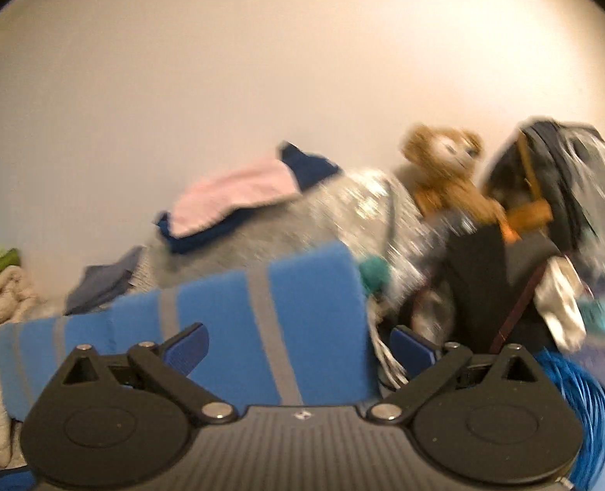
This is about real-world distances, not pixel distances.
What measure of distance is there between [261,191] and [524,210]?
629 mm

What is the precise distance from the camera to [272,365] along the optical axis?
0.513 metres

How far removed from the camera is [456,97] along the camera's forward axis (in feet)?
2.463

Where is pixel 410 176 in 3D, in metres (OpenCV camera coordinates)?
(0.312, -0.203, 0.779)

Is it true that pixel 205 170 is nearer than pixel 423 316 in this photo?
No

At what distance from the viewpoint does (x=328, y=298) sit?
0.529 m

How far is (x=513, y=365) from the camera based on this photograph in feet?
0.222

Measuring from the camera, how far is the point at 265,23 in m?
0.677

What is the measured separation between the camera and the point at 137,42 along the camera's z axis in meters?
0.646

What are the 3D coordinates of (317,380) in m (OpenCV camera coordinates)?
(0.029, 0.261, 0.514)

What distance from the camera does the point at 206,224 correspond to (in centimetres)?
57.4

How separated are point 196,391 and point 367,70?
35.38 inches

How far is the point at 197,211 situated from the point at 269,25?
2.023 feet

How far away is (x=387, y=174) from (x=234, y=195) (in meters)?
0.350

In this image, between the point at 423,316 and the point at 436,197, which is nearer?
the point at 423,316

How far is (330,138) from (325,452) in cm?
80.9

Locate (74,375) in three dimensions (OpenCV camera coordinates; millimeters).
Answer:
(-67, 37, 58)

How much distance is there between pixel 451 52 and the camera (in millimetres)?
715

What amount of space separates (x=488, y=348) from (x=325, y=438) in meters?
0.426

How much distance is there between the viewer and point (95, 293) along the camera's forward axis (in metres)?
0.632

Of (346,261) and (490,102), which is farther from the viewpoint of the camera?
(490,102)

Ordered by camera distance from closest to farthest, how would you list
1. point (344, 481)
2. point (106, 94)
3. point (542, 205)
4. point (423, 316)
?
point (344, 481) < point (423, 316) < point (542, 205) < point (106, 94)

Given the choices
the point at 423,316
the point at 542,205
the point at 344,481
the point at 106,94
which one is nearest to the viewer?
the point at 344,481
